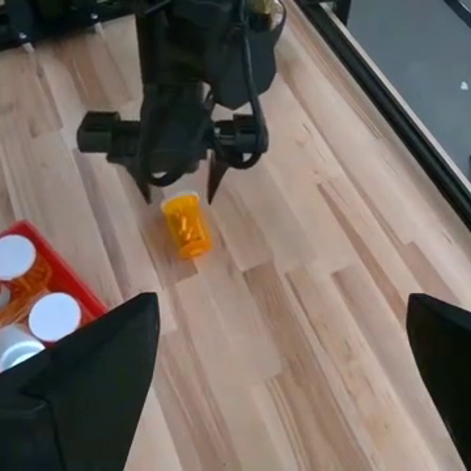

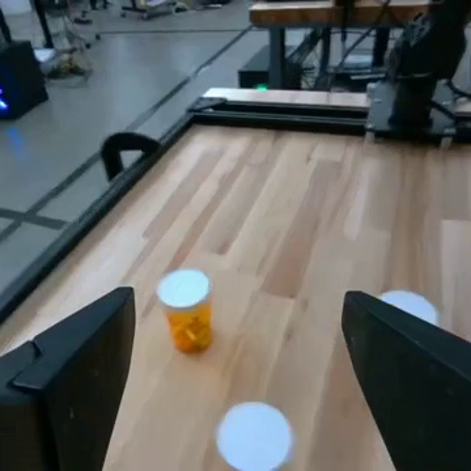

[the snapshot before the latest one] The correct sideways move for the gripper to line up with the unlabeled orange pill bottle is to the left.
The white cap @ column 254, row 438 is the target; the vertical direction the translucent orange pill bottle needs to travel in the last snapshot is down.
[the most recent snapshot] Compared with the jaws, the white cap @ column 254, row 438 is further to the right in the image.
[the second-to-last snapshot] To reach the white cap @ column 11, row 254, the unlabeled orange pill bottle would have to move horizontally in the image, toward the left.
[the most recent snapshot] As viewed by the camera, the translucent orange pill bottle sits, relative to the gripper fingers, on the left.
